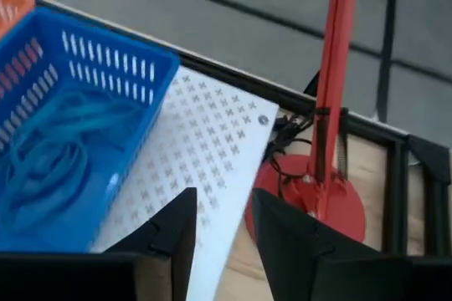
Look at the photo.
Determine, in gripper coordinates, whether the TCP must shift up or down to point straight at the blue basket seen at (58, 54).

The gripper should go up.

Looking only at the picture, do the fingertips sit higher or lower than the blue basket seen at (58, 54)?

In the picture, the fingertips appear lower than the blue basket seen at (58, 54).

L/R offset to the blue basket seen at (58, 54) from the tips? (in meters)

0.124 m left, more or less.

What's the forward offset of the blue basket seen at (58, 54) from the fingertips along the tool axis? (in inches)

I'd say 5.3 in.

